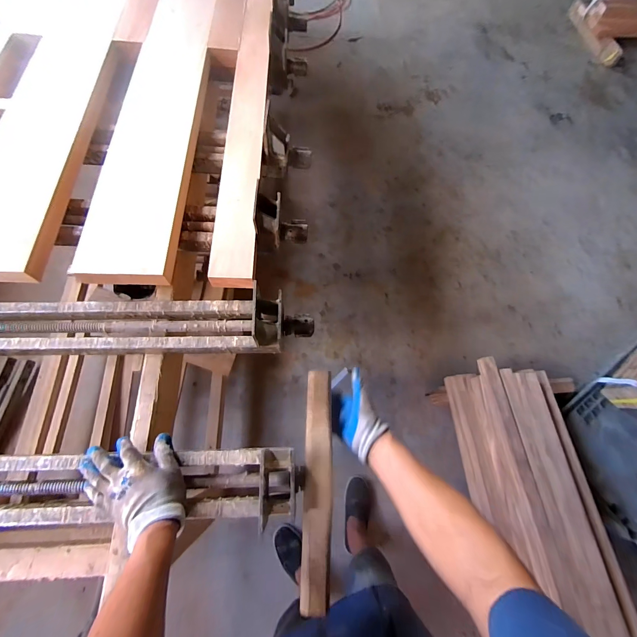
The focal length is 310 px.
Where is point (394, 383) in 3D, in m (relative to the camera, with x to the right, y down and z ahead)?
(0.343, 0.292, 1.396)

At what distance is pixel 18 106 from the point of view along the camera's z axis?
2.480ft

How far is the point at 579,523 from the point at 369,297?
1.084 meters

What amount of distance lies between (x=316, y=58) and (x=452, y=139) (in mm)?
1145

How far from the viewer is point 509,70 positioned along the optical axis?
6.724 ft

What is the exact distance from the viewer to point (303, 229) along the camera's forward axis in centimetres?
74.6

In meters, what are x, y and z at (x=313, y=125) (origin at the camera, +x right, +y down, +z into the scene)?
(-0.031, -1.217, 1.948)

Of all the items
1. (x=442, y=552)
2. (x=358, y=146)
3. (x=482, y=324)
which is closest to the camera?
(x=442, y=552)

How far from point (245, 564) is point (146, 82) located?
1.605m

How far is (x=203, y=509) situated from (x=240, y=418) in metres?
0.854

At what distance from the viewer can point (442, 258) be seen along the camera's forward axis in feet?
5.233

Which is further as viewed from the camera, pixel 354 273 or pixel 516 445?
pixel 354 273

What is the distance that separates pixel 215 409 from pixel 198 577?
24.41 inches

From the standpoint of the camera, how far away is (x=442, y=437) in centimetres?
131.1

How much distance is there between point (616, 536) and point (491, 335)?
83.5cm

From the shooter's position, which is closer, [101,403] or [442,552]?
[442,552]

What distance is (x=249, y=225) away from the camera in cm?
69.2

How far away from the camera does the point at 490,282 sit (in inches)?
60.94

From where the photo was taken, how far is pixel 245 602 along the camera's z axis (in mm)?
1142

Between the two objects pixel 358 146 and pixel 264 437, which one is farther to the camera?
pixel 358 146

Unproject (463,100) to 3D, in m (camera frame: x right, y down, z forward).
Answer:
(0.920, -1.385, 1.966)

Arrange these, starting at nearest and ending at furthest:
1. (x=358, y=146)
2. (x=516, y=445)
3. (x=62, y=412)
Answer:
(x=516, y=445) < (x=62, y=412) < (x=358, y=146)

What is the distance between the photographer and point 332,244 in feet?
5.471
